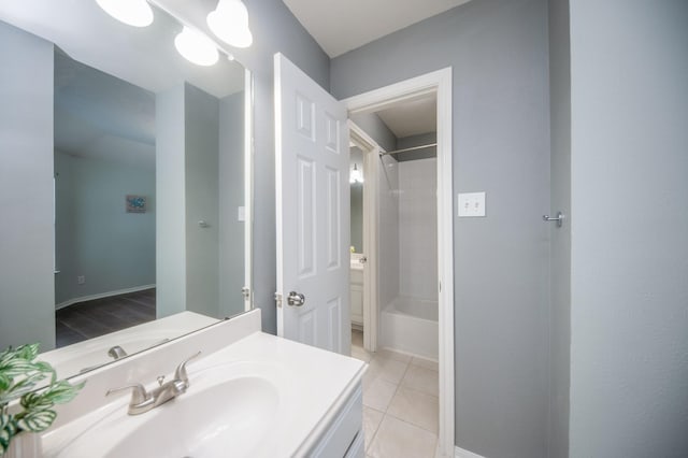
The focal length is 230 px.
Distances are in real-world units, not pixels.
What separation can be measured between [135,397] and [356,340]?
7.22 ft

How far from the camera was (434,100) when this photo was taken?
2.17 m

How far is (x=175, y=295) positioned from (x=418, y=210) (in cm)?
268

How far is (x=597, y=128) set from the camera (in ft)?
2.43

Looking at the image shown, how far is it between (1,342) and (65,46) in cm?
72

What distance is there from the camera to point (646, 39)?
70cm

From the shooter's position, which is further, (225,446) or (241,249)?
(241,249)

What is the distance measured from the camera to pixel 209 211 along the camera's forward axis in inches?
37.6

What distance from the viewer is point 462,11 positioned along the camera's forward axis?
48.8 inches

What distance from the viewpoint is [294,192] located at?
1093 millimetres

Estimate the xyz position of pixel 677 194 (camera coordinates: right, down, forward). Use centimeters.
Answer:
(97, -10, 68)

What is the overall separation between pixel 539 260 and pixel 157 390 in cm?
152

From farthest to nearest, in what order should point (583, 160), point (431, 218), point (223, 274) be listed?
1. point (431, 218)
2. point (223, 274)
3. point (583, 160)

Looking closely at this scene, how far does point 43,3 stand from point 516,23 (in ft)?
5.65

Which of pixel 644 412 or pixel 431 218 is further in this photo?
pixel 431 218

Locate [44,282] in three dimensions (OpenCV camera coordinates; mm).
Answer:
(-724, 129, 566)

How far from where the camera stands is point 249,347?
889mm

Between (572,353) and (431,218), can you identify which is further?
(431,218)

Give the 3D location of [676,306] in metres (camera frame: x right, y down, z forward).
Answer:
(0.96, 0.23, 0.68)

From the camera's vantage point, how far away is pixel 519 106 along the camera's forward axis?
1134 millimetres

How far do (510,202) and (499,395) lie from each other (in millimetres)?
966

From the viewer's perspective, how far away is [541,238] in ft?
3.62

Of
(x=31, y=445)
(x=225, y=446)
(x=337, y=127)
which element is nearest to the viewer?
(x=31, y=445)
